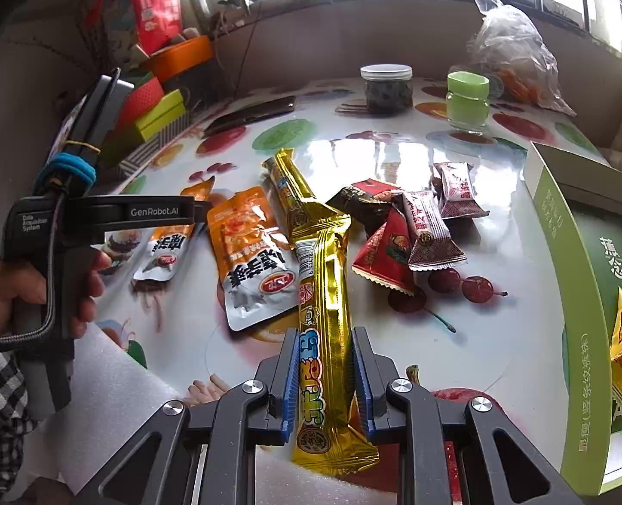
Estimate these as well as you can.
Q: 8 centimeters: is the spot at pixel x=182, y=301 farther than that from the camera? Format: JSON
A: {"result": true}
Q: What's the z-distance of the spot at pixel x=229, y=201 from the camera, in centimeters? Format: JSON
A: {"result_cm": 22.0}
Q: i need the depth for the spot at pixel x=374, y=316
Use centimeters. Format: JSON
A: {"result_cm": 13.2}
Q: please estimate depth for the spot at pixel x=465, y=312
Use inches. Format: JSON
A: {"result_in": 4.7}
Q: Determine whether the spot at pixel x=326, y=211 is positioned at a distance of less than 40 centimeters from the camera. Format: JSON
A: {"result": true}
